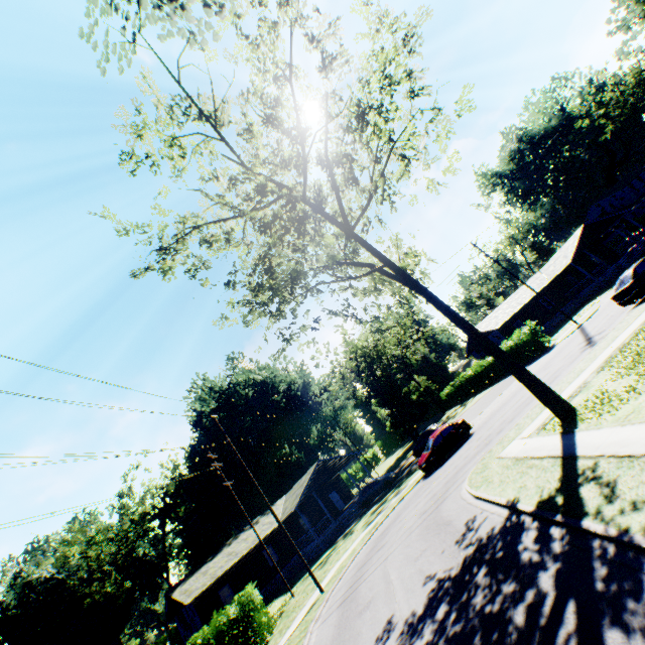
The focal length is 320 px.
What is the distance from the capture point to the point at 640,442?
7.28 meters

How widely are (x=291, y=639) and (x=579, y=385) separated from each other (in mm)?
17016

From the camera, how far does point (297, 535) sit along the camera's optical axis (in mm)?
34969

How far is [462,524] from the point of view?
11.3 metres

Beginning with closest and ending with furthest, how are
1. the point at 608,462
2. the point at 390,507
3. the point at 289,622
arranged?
the point at 608,462 → the point at 289,622 → the point at 390,507

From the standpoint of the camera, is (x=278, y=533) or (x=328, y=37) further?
(x=278, y=533)

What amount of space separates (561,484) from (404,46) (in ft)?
55.4

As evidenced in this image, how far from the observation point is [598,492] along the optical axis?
6934mm

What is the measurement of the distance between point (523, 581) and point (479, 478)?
763cm

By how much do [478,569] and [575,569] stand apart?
3.02 m

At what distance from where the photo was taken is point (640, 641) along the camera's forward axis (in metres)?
4.06

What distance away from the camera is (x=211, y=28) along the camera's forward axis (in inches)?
510

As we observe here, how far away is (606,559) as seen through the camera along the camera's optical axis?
5.49 metres

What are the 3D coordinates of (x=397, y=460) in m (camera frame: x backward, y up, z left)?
(-51.91, -22.14, -12.08)

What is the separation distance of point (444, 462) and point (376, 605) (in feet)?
43.5

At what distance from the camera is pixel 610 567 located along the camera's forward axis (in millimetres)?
5297

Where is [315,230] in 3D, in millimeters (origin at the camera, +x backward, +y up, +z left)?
(-16328, 4669, 332)

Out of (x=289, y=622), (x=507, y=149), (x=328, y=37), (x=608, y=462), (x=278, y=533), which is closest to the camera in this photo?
(x=608, y=462)

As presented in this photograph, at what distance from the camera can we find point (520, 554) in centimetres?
737

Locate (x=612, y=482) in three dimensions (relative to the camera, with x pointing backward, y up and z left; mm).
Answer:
(-6859, -3398, -6163)

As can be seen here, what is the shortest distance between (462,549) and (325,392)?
57.5 metres

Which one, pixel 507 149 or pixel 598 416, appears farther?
pixel 507 149

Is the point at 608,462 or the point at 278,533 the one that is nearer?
the point at 608,462
